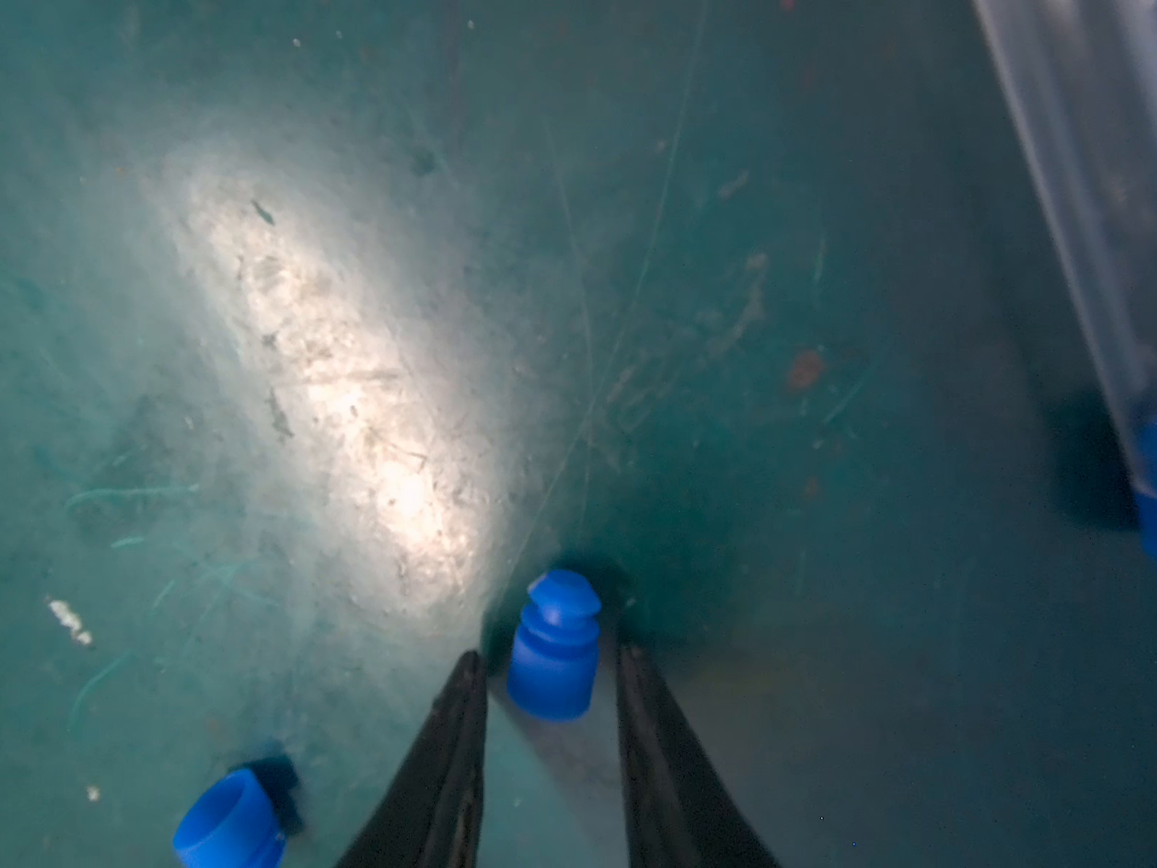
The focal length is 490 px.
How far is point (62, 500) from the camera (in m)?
0.105
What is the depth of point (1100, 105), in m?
0.073
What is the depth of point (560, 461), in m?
0.091
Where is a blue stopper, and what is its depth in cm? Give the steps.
Location: (552, 673)
Endpoints: (514, 638), (598, 652)
Size in pixels = √((598 - 514)² + (652 - 638)²) = 85 px
Physical size ≈ 1.5 cm
Distance = focal length × physical size / size in pixels = 490 × 1.5 / 85 = 8.6 cm
